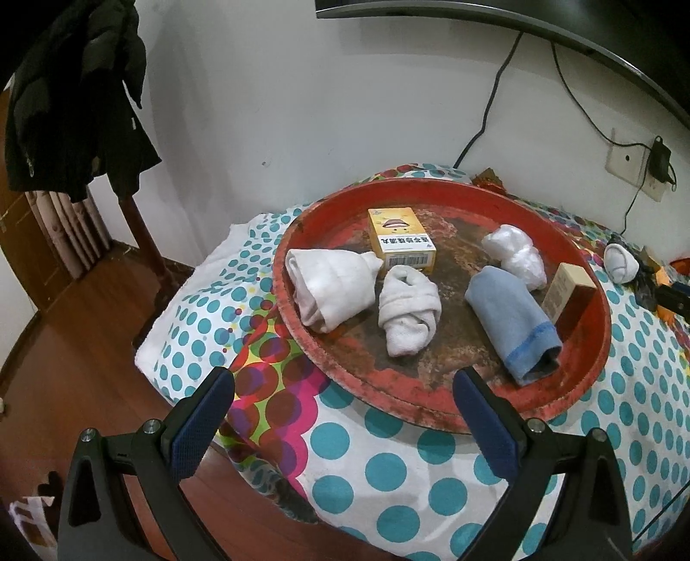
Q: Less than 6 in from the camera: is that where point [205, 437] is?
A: yes
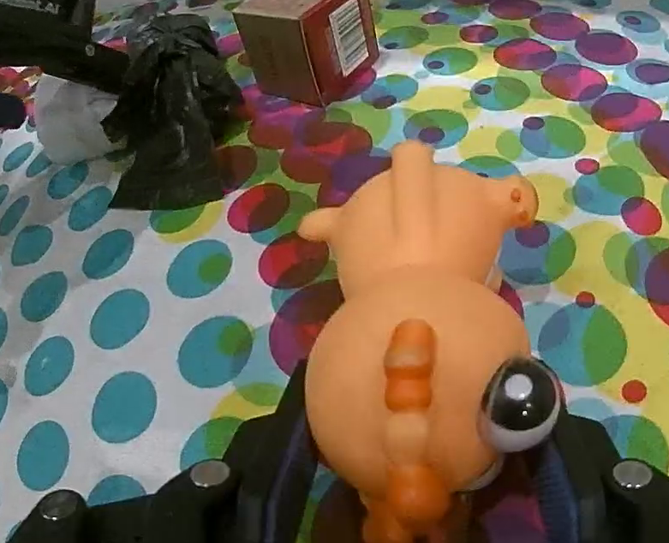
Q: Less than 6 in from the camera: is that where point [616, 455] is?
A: yes
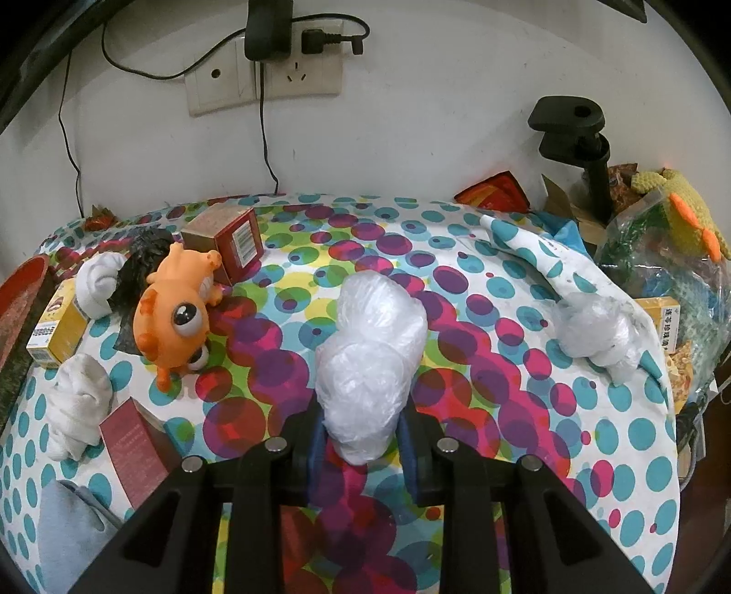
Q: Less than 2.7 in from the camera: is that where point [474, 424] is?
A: no
